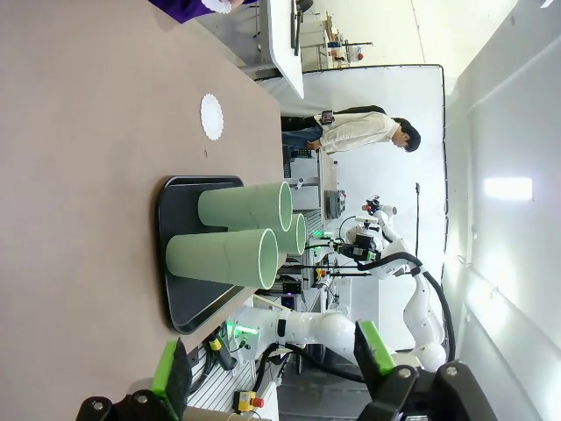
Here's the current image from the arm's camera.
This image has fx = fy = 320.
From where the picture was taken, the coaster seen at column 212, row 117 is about 64.0 cm away.
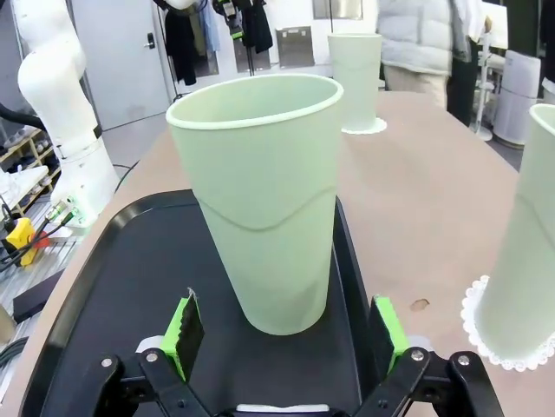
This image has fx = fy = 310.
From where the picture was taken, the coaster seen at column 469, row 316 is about 20.3 cm away.
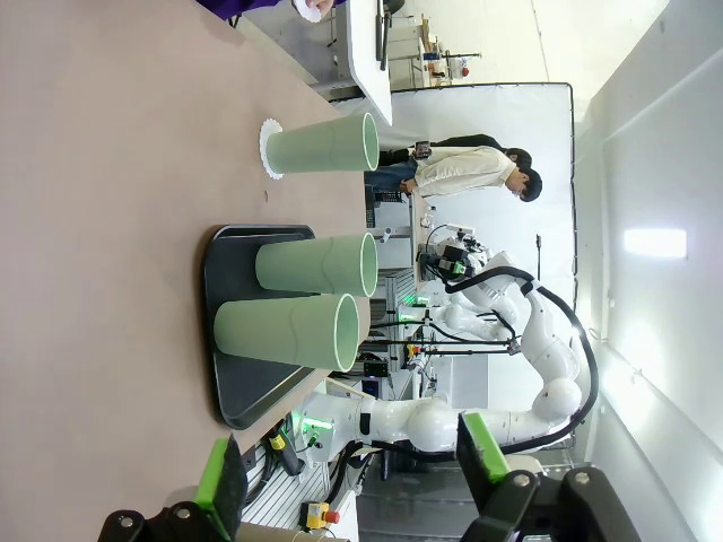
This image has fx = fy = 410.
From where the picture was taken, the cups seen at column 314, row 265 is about 52.0 cm away.
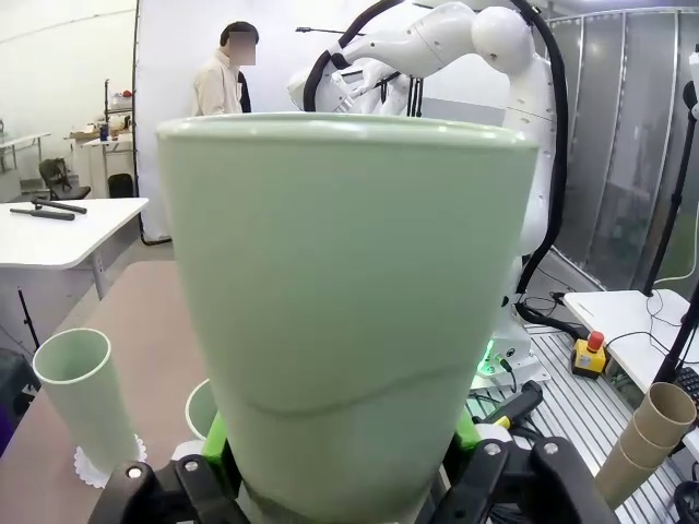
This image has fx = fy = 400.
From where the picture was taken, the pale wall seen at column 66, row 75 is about 297.5 cm away.
